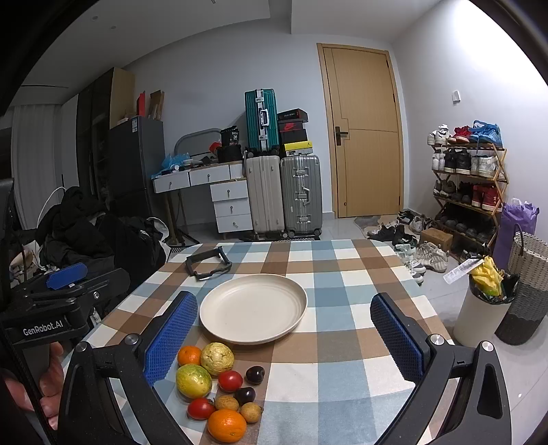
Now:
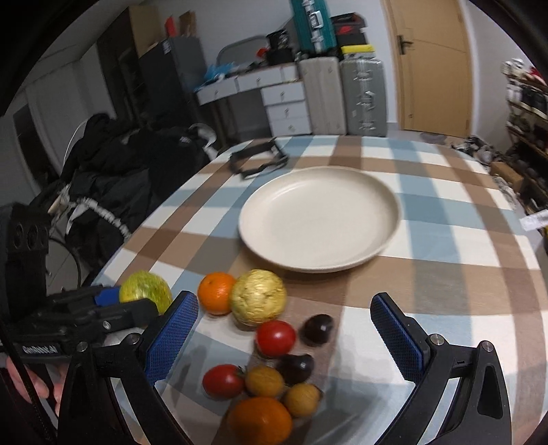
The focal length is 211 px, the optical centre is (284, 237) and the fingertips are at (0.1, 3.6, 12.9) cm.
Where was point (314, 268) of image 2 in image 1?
[251, 341]
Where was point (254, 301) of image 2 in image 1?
[216, 358]
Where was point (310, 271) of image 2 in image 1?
[248, 343]
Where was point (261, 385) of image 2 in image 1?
[225, 404]
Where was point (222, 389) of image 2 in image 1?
[201, 410]
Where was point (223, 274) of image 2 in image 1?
[193, 347]
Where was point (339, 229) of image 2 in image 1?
[267, 318]
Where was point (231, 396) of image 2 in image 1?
[206, 417]
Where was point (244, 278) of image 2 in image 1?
[208, 346]
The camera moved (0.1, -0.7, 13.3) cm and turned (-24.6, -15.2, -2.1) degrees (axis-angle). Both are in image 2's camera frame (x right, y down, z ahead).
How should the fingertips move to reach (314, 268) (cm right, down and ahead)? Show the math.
In image 1: (251, 341)
Lens distortion: too large to triangulate
Depth by eye ~ 17.8 cm
Right of the camera = (x - centre x) * depth / focal length = (314 - 284) * 17.8 / 211 = 2.5 cm
Down from the camera = (y - centre y) * depth / focal length = (268 - 237) * 17.8 / 211 = 2.6 cm
From the fingertips = (right, down, depth) - fingertips = (2.5, 2.6, 17.8) - (0.1, 3.6, 12.9) = (2.4, -1.0, 4.9) cm
Between the fingers? no
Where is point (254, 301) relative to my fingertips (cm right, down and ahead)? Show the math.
In image 1: (216, 358)
Lens distortion: too large to triangulate
Depth by eye ~ 15.1 cm
Right of the camera ~ -2.2 cm
Down from the camera ~ 4.8 cm
From the fingertips = (right, down, depth) - fingertips = (-2.2, 4.8, 15.1) - (0.1, 3.6, 12.9) = (-2.3, 1.2, 2.2) cm
Between the fingers? no
